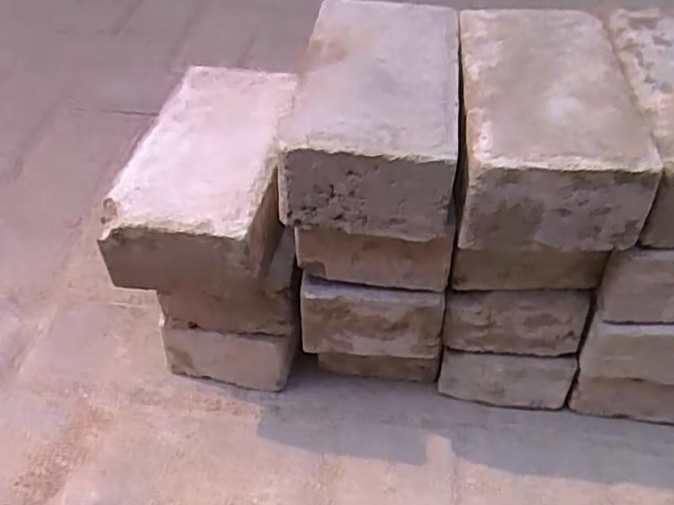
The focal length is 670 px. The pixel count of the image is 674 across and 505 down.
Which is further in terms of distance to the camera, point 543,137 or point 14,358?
point 14,358

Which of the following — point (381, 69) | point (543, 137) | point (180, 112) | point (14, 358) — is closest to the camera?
point (543, 137)

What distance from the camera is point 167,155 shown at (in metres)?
0.48

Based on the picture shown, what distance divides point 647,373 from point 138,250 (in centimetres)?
37.5

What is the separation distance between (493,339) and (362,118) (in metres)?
0.20

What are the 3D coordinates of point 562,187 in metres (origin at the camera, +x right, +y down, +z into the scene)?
(0.127, -0.036, 0.381)

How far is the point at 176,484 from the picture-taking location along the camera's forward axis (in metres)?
0.51

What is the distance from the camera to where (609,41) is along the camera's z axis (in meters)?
0.47

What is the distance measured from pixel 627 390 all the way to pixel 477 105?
0.840 ft

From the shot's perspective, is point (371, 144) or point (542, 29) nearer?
point (371, 144)

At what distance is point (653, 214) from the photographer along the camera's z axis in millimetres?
397

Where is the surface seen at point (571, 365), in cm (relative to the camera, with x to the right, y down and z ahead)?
(18.3, 8.8, 51.2)

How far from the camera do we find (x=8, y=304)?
624mm

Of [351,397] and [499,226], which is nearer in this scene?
[499,226]

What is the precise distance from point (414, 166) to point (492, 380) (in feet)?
0.72

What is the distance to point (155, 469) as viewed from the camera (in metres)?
0.51

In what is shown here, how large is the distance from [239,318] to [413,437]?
6.69 inches

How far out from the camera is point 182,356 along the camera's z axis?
55.7 cm

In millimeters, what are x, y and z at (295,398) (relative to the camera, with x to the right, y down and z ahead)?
(-35, 124, 558)

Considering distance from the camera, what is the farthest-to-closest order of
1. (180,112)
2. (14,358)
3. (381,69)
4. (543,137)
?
(14,358) → (180,112) → (381,69) → (543,137)

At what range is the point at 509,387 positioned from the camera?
0.53 metres

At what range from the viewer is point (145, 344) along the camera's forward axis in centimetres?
60.0

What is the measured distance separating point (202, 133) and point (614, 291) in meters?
0.30
